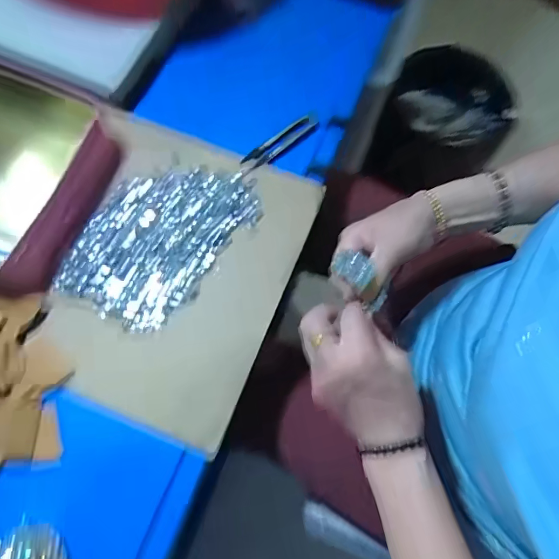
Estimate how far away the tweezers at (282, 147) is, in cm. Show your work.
Edges: (240, 171), (317, 118)
Physical size across the view ≈ 10.4 cm
Apparent size = √((317 - 240)² + (171 - 118)²) = 93 px
Focal length ≈ 410 px
Distance = focal length × physical size / apparent size = 410 × 10.4 / 93 = 45.8 cm
